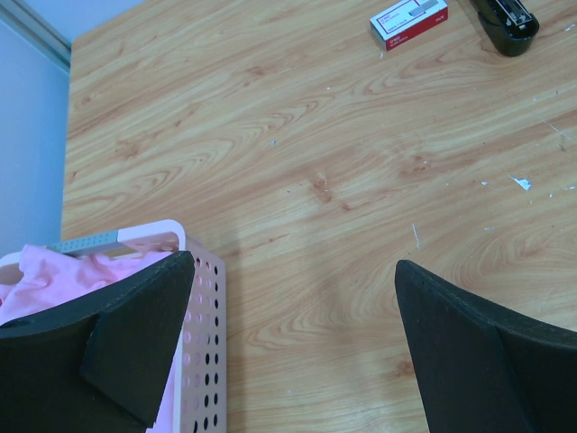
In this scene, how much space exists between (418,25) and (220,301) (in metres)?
0.332

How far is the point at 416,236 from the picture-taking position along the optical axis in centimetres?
29.4

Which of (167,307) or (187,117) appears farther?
(187,117)

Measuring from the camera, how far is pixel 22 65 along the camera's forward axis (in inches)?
19.86

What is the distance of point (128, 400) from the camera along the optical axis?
0.096 metres

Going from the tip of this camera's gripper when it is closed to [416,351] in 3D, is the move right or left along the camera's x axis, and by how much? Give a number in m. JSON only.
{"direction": "right", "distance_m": 0.043}

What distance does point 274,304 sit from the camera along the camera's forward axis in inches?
12.34

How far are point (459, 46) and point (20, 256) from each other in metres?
0.446

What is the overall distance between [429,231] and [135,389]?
25.2 cm

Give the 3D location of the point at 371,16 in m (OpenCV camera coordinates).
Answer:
(0.087, -0.227, 0.390)

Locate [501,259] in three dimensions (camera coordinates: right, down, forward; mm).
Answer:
(159, 30, 268)

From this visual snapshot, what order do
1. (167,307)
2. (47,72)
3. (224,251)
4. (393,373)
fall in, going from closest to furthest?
(167,307) < (393,373) < (224,251) < (47,72)

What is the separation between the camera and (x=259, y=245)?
33.8cm

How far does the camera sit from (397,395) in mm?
260

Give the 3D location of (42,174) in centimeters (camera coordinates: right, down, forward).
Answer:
(-34.4, -6.2, 47.6)

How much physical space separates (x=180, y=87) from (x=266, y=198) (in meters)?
0.213

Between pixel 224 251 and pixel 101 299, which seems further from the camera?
pixel 224 251

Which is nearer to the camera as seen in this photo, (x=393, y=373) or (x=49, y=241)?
(x=393, y=373)

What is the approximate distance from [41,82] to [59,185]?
0.554ft

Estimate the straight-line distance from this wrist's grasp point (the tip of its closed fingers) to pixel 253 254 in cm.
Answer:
19.2

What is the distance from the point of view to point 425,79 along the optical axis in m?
0.342

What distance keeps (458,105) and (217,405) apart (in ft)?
1.091

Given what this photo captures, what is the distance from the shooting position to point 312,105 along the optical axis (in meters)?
0.375

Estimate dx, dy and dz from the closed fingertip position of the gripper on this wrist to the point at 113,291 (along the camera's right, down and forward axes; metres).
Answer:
(-0.050, 0.002, -0.051)

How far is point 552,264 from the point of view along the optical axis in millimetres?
256

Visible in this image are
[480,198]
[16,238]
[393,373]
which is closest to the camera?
[393,373]

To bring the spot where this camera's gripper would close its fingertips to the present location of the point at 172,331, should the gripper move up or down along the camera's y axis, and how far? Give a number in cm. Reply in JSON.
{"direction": "down", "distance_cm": 2.2}
